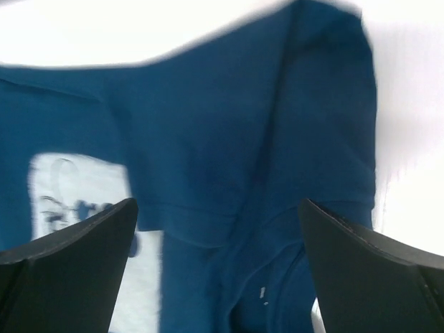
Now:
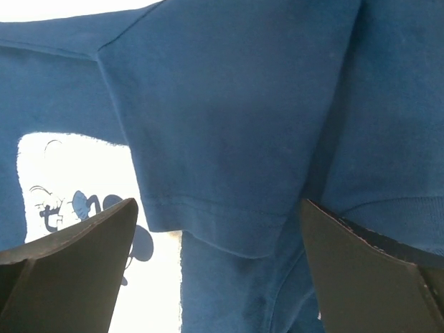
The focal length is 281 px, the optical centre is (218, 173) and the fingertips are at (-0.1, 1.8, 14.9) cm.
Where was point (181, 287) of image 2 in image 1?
[160, 277]
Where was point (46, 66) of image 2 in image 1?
[60, 102]
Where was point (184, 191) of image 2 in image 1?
[164, 200]
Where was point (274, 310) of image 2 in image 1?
[229, 293]
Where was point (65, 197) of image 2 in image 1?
[69, 205]
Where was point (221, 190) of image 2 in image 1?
[190, 198]
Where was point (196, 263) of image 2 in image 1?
[172, 256]
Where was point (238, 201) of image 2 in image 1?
[202, 206]
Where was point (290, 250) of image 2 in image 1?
[240, 246]
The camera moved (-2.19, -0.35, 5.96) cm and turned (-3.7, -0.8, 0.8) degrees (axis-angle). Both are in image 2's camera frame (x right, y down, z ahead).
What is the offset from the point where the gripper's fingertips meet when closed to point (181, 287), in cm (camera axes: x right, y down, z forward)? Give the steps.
In image 1: (160, 277)
Lens distortion: small
Without the rotation = (160, 277) rotated by (3.7, 0.8, -0.8) degrees = (167, 257)
Shift in y = 257 - 287 = -30 px
Pixels from centre = 257 - 173 = 84 px
Depth = (focal length · move down - pixels from centre · move ahead) / shift = (281 · (-0.35) - 84 · 5.96) / (-30) = (-98.35 - 500.64) / (-30) = -598.99 / (-30) = 20.0 cm
Right of the camera = (x - centre x) · depth / focal length = (181 - 218) · 20.0 / 281 = -2.6 cm
Down from the camera = (y - centre y) · depth / focal length = (287 - 173) · 20.0 / 281 = 8.1 cm
Offset = (right, down, depth) - fingertips = (-2.6, 8.1, 20.0) - (-0.1, 1.8, 14.9) = (-2.5, 6.3, 5.1) cm
Between the fingers? no
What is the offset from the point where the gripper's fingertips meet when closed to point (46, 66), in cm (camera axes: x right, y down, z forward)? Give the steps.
In image 1: (60, 102)
Lens distortion: small
Without the rotation = (60, 102) rotated by (3.7, 0.8, -0.8) degrees = (61, 85)
Shift in y = 85 - 66 = 19 px
Pixels from centre = 85 - 173 = -88 px
Depth = (focal length · move down - pixels from centre · move ahead) / shift = (281 · (-0.35) - (-88) · 5.96) / 19 = (-98.35 - (-524.48)) / 19 = 426.13 / 19 = 22.4 cm
Right of the camera ≈ -13.9 cm
Down from the camera ≈ -8.7 cm
Offset = (right, down, depth) - fingertips = (-13.9, -8.7, 22.4) - (-0.1, 1.8, 14.9) = (-13.8, -10.5, 7.5) cm
Between the fingers? no
